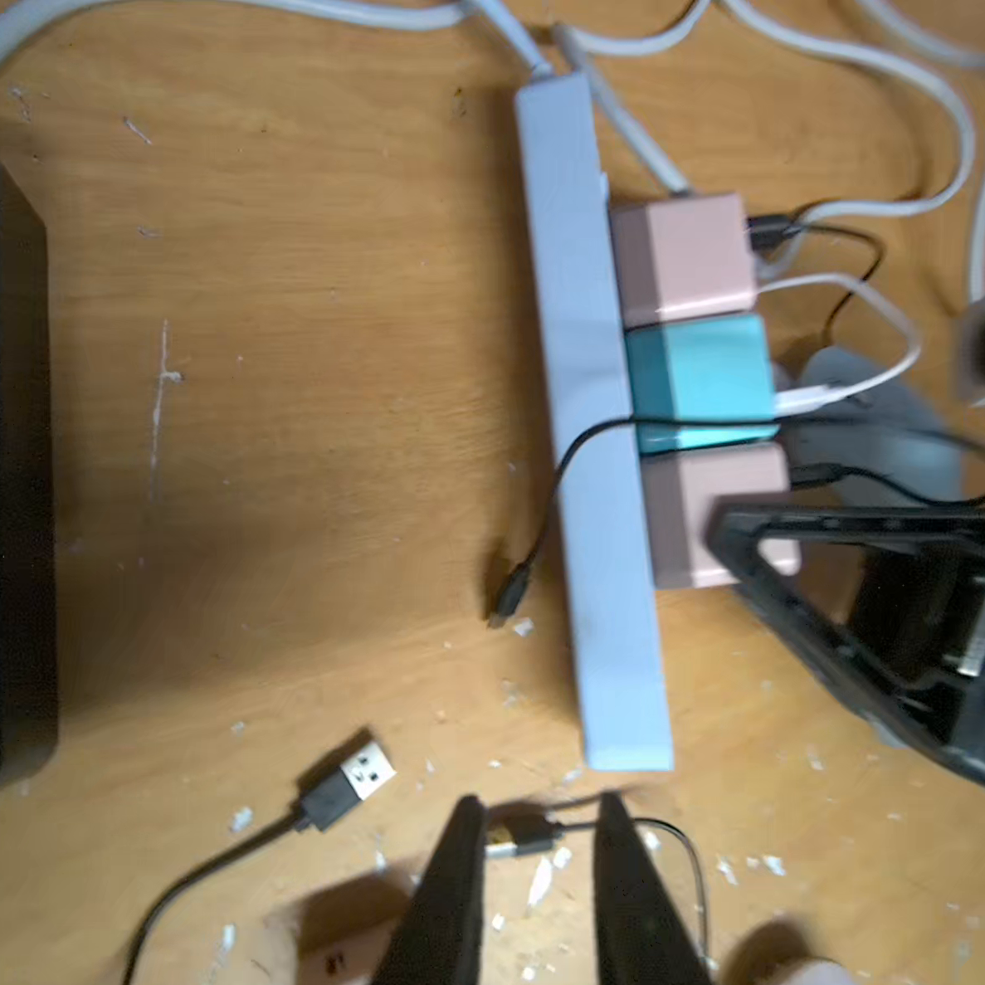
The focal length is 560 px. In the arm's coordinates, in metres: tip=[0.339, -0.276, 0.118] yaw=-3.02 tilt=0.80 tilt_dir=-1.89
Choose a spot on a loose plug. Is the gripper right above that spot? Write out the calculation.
Loose plug: pixel (519, 841)
Going straight down, the gripper lands at: (405, 736)
Offset right in the image ≈ 0.039 m
Offset up in the image ≈ -0.034 m
Image right, in the arm's axes = (cos(yaw), sin(yaw)) = (cos(-3.02), sin(-3.02)) = (-0.993, -0.121)
Image up, in the arm's axes = (-sin(yaw), cos(yaw)) = (0.121, -0.993)
Move = offset right * image right + offset up * image up = 0.039 * (-0.993, -0.121) + (-0.034) * (0.121, -0.993) = (-0.043, 0.029) m
Goal = tip + move = (0.339, -0.276) + (-0.043, 0.029) = (0.296, -0.247) m
Length of the move = sqrt((-0.043)^2 + 0.029^2) = 0.052 m
Lined up (within 0.02 m)? 0.052 >= 0.02, so no
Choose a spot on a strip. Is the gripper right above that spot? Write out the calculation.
Strip: pixel (582, 388)
Going straight down, the gripper lands at: (405, 736)
Offset right in the image ≈ 0.042 m
Offset up in the image ≈ 0.103 m
Image right, in the arm's axes = (cos(yaw), sin(yaw)) = (cos(-3.02), sin(-3.02)) = (-0.993, -0.121)
Image up, in the arm's axes = (-sin(yaw), cos(yaw)) = (0.121, -0.993)
Move = offset right * image right + offset up * image up = 0.042 * (-0.993, -0.121) + 0.103 * (0.121, -0.993) = (-0.029, -0.107) m
Goal = tip + move = (0.339, -0.276) + (-0.029, -0.107) = (0.310, -0.383) m
Length of the move = sqrt((-0.029)^2 + (-0.107)^2) = 0.111 m
Lined up (within 0.02 m)? 0.111 >= 0.02, so no
